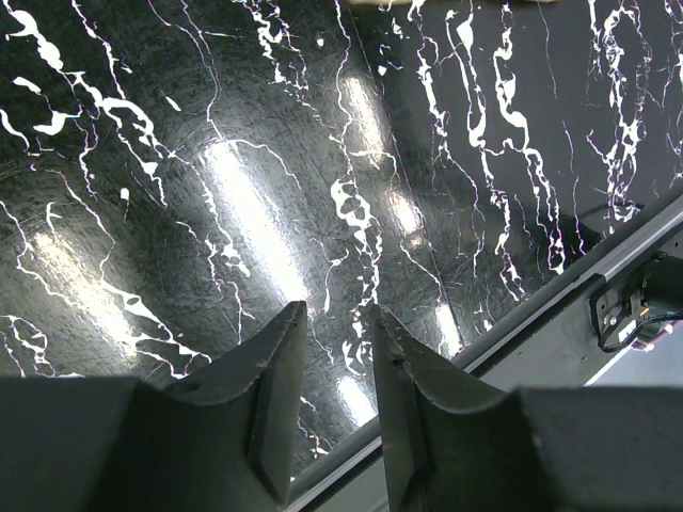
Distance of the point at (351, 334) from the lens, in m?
0.334 meters
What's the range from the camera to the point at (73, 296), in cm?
24.1 centimeters
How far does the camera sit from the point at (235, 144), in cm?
26.1 centimeters
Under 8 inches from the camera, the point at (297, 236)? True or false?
false
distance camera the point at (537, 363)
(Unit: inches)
17.6 inches
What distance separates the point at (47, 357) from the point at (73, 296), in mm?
40 millimeters
